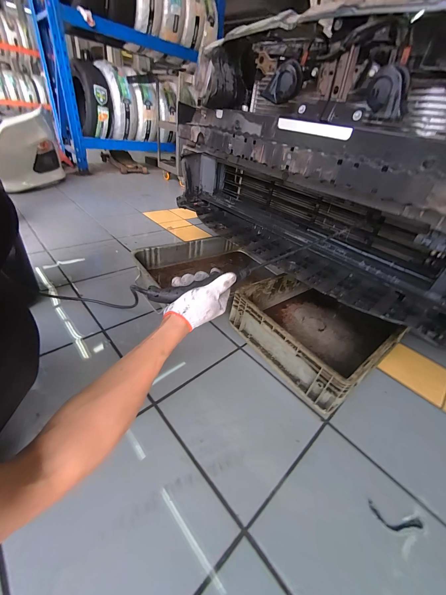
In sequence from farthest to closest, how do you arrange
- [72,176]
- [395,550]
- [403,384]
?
[72,176]
[403,384]
[395,550]

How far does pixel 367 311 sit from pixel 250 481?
1.472ft

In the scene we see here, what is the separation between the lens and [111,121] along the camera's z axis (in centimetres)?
209.9

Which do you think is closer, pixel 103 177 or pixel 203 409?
pixel 203 409

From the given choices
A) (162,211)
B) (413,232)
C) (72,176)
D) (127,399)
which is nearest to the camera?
(127,399)

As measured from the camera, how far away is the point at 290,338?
25.03 inches

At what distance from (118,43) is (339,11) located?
2380mm

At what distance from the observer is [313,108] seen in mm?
615

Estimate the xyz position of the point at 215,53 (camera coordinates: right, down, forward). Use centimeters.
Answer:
(-2.2, -73.9, 74.0)

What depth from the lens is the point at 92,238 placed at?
1.253 m

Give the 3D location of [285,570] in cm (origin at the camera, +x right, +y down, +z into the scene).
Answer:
(10.1, 44.2, 39.5)

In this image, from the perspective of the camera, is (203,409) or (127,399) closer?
(127,399)

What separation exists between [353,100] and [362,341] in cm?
70.8

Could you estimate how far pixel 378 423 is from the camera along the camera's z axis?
64.8 cm

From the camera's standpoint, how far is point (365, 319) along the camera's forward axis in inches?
37.61

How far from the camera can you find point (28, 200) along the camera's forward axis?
1.525 m

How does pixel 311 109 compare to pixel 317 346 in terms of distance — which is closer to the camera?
pixel 311 109

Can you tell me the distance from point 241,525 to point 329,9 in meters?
1.014

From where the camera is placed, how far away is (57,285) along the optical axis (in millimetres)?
938

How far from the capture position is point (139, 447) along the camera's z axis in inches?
20.37

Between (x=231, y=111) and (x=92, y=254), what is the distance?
2.693 ft

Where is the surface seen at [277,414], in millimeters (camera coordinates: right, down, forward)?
(141, 303, 636)

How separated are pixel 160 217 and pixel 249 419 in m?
1.404
